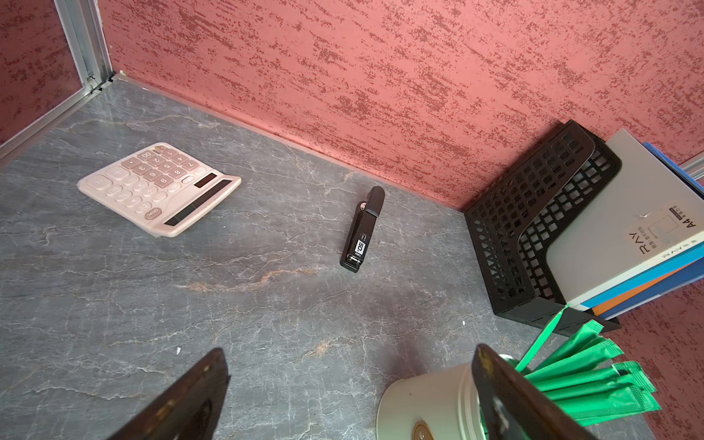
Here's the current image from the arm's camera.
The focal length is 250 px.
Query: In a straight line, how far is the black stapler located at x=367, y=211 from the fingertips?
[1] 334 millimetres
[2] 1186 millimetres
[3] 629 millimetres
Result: [1] 334 millimetres
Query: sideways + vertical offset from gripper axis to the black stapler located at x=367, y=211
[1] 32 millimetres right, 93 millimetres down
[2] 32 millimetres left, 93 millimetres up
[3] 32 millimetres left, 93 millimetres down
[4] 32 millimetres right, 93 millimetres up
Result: [1] 32 millimetres right, 93 millimetres down
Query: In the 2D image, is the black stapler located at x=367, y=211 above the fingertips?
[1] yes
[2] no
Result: [1] yes
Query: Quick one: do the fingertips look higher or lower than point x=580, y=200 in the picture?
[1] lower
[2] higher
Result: [1] lower
